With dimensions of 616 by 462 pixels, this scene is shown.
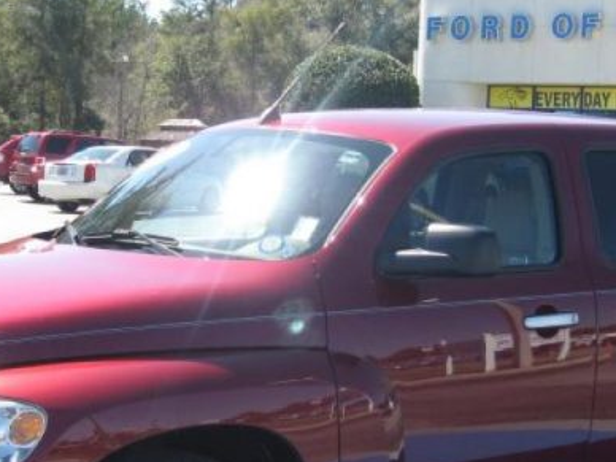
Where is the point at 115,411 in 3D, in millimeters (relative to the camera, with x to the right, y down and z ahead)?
(-544, 511, 3649)

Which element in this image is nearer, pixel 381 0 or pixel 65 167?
pixel 65 167

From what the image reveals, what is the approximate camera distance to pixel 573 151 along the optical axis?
5.15 metres

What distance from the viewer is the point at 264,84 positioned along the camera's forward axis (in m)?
68.6

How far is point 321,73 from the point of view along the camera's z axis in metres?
35.4

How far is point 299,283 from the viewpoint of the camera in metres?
4.21

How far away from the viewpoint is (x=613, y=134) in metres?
5.34

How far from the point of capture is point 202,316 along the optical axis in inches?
157

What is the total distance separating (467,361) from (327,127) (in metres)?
1.07

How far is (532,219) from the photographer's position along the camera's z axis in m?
4.99

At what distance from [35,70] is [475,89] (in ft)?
126

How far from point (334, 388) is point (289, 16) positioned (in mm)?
65534

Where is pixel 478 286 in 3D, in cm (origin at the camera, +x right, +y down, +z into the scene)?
(61, 20, 464)

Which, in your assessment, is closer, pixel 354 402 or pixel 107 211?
pixel 354 402

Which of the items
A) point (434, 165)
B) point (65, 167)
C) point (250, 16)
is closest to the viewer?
point (434, 165)

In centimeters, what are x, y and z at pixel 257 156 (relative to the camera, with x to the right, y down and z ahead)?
(-19, -28, 492)

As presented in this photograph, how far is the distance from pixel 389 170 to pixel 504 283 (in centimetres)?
60

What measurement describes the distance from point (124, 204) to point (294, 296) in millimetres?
1224

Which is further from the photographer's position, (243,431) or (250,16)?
(250,16)

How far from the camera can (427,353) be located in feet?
14.5

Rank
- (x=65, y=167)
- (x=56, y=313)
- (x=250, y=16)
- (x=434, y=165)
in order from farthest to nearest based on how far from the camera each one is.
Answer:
(x=250, y=16), (x=65, y=167), (x=434, y=165), (x=56, y=313)

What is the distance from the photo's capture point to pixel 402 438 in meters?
4.29

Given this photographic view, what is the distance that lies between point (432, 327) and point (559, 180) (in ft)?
3.21
